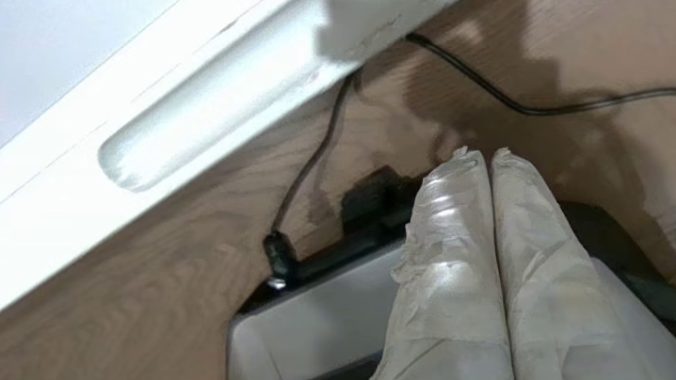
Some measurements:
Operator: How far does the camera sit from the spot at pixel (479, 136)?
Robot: 29.3 in or so.
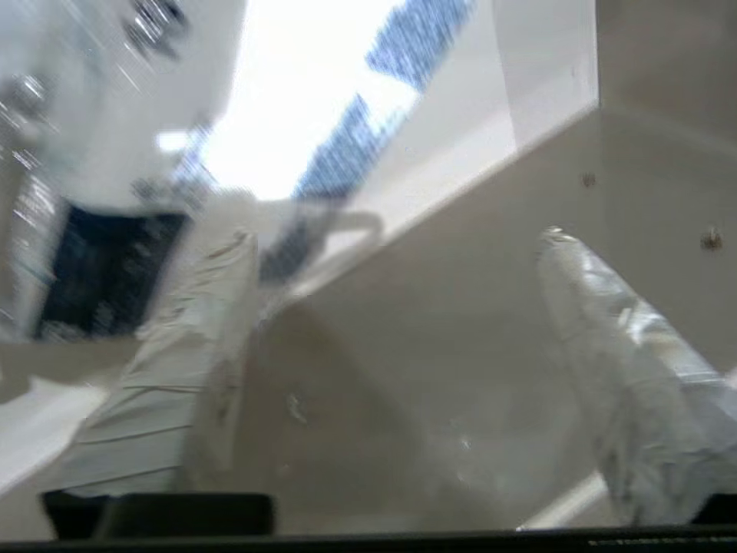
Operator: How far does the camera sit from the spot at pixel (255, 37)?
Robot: 6.1 in or so.
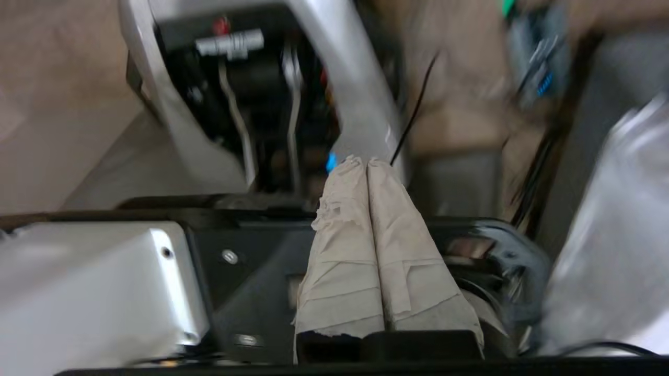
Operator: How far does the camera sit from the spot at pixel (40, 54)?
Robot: 40.5 in or so.
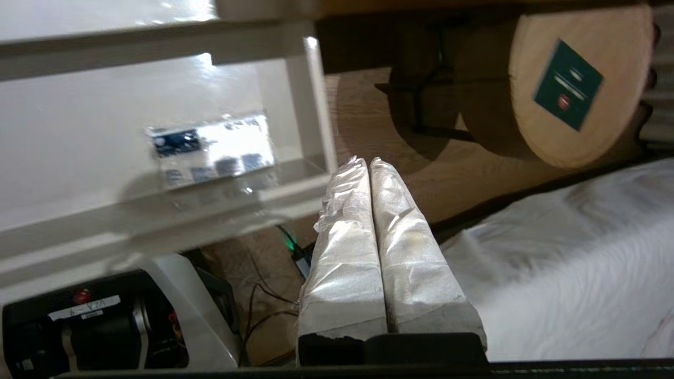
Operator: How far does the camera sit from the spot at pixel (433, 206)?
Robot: 53.1 in or so.
